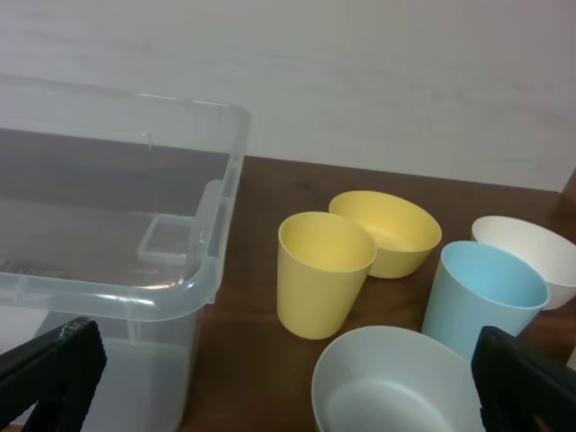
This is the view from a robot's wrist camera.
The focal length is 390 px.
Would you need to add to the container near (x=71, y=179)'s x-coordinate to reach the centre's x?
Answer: yes
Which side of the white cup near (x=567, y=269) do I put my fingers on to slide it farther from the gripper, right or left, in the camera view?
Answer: left
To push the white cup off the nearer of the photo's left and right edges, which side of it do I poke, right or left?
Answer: left
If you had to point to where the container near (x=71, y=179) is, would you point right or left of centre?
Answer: left
